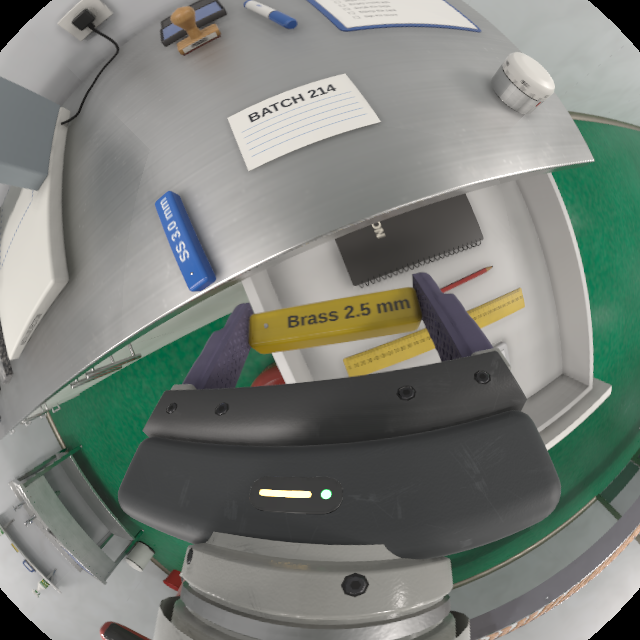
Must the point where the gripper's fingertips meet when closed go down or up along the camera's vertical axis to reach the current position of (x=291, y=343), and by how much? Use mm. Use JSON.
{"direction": "down", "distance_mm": 24}

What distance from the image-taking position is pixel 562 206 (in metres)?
0.22

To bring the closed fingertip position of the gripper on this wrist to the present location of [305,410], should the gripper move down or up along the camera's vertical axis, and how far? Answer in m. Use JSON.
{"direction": "down", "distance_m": 0.034}

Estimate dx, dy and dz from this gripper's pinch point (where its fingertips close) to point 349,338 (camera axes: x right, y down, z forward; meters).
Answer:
(0.010, 0.022, -0.013)

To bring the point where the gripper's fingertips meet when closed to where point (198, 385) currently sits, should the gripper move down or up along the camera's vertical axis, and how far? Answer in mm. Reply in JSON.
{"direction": "down", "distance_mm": 39}

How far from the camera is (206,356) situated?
11.2 cm

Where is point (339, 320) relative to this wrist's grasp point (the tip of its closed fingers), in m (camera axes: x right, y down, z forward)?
(0.004, 0.012, -0.019)

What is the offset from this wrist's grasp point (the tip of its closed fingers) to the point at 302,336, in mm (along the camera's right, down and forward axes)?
(-16, 20, -17)

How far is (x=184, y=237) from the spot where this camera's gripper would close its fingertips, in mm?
136

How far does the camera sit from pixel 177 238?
18.2cm

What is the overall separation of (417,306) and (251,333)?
9.4 centimetres

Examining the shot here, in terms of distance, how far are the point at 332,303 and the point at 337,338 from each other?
1.9cm

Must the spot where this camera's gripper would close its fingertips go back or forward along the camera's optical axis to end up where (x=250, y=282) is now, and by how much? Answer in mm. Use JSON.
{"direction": "forward", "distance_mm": 115}

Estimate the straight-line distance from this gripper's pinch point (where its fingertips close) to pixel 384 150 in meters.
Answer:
0.15

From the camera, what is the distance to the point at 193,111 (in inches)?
7.20

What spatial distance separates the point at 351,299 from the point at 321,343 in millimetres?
30

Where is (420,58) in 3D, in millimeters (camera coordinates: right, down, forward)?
(113, -293, 155)

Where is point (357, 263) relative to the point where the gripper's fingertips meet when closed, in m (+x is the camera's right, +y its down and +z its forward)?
(0.042, -0.062, 0.168)

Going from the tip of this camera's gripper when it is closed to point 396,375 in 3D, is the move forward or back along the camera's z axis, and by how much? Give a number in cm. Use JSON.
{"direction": "back", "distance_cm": 9.0}

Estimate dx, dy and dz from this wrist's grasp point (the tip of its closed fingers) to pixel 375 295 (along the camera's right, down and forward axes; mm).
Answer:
(24, -2, -17)
